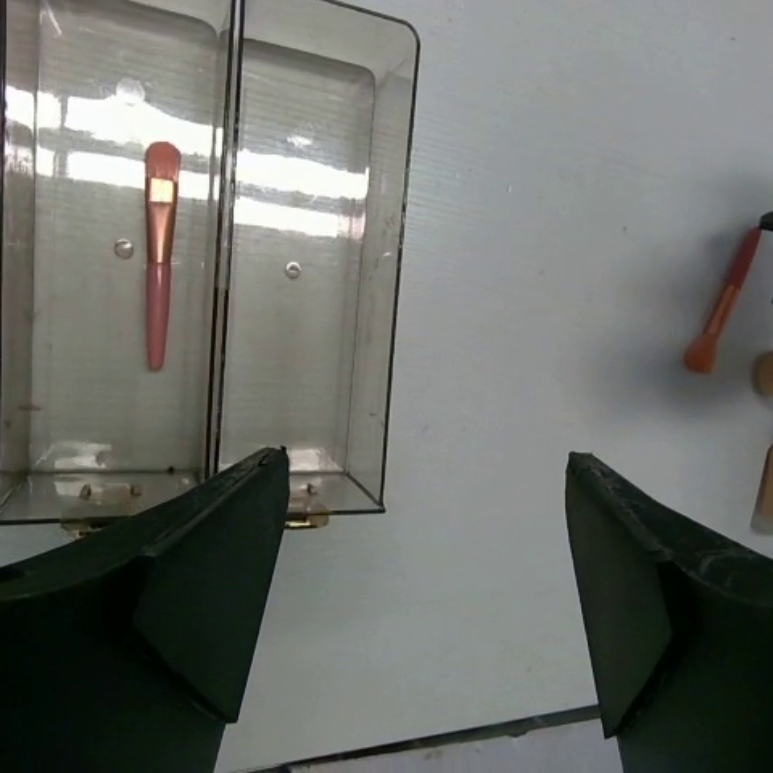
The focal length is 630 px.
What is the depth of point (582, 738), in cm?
45.9
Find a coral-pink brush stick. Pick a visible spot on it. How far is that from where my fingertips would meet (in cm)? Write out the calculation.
Where the fingertips would meet: at (424, 464), depth ≈ 14.9 cm
Coral-pink brush stick: at (163, 157), depth ≈ 29.5 cm
Ahead = object depth - fingertip depth = 29.5 - 14.9 = 14.6 cm
Right of the fingertips ≈ -12.8 cm
Down from the fingertips ≈ -12.7 cm
Straight-line distance = √(ahead² + right² + down²) = √(14.6² + (-12.8)² + (-12.7)²) = 23.2 cm
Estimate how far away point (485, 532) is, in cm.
40.5
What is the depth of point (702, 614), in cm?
6.9
